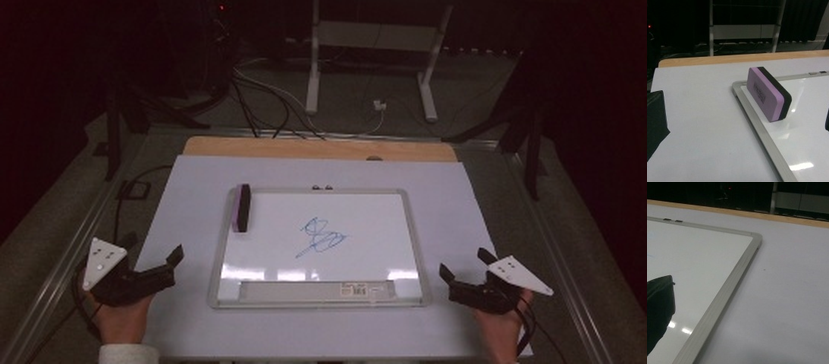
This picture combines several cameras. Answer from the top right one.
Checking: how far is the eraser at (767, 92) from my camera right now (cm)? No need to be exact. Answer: Estimated at 27 centimeters.
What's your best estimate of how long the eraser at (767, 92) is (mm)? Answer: About 110 millimeters, I think.
